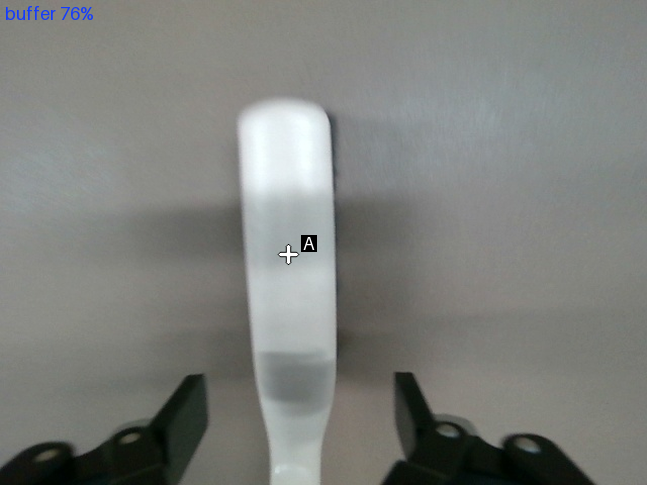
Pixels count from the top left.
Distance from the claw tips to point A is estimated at 2.2 inches.
